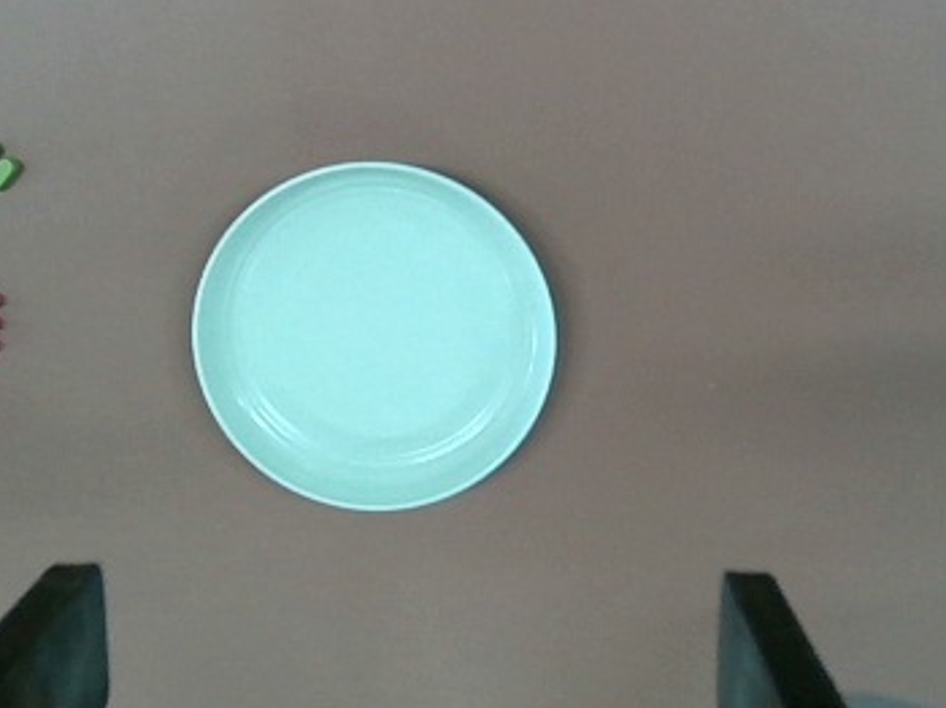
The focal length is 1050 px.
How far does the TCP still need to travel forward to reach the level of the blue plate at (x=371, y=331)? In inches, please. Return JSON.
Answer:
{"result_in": 16.8}
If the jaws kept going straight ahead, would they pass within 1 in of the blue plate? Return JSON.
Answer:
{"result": false}
